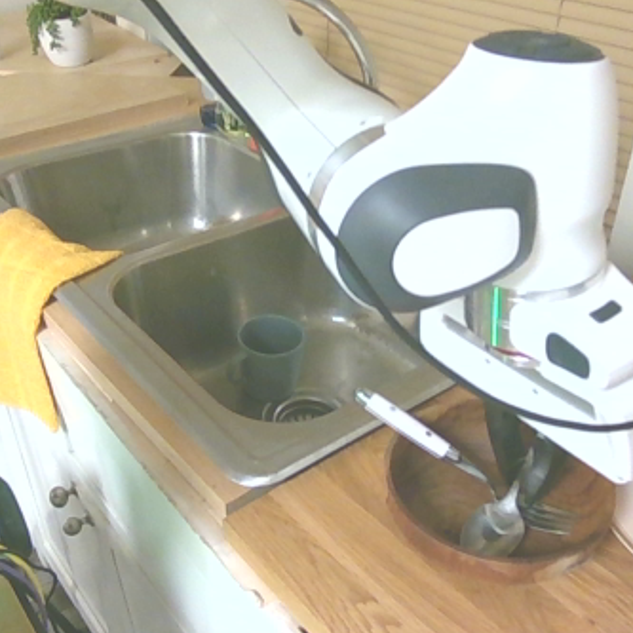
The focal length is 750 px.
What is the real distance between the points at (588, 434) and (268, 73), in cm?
29.0
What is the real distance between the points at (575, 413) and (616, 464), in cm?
3.9
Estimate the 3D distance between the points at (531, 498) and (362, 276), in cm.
27.5
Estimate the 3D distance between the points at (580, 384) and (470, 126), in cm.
16.6
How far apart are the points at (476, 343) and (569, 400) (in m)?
0.09
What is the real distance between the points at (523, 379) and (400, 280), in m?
0.16
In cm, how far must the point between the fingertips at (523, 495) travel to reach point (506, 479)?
2.0
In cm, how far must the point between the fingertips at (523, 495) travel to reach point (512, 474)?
2.0
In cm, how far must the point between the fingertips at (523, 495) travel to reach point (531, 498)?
2.7
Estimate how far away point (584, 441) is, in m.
0.47
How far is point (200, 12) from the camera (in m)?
0.39
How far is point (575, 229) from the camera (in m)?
0.41
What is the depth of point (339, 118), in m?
0.43
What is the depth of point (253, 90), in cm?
43.1
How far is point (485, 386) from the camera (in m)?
0.54
